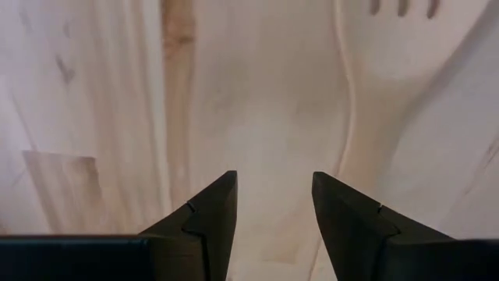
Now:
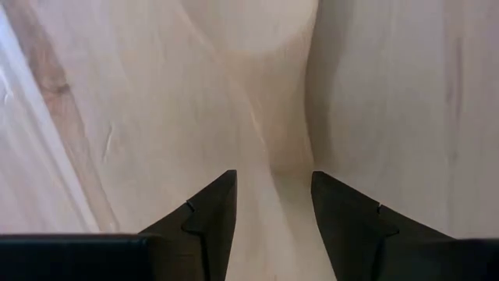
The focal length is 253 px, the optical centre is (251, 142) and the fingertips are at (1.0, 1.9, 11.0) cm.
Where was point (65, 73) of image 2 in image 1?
[195, 24]
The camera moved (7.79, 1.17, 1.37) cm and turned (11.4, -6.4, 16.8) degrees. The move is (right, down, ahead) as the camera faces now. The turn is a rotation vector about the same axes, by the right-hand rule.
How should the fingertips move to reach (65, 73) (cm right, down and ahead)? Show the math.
In image 1: (195, 24)
Lens distortion: small
Corrected for the turn = (195, 24) rotated by (-11.4, 6.4, -16.8) degrees = (204, 97)
Parallax in x = 204 − 65 = 139 px
Pixels from centre = 204 − 251 = -47 px
Depth = (focal length × move right − pixels from centre × move ahead) ÷ parallax = (253 × 7.79 − (-47) × 1.37) ÷ 139 = (1970.87 − (-64.39)) ÷ 139 = 2035.26 ÷ 139 = 14.6 cm
Right of the camera = (x − centre x) × depth ÷ focal length = (65 − 251) × 14.6 ÷ 253 = -10.7 cm
Down from the camera = (y − centre y) × depth ÷ focal length = (73 − 142) × 14.6 ÷ 253 = -4.0 cm
Offset = (right, down, depth) − fingertips = (-10.7, -4.0, 14.6) − (1.0, 1.9, 11.0) = (-11.7, -5.9, 3.6) cm
Between the fingers? no
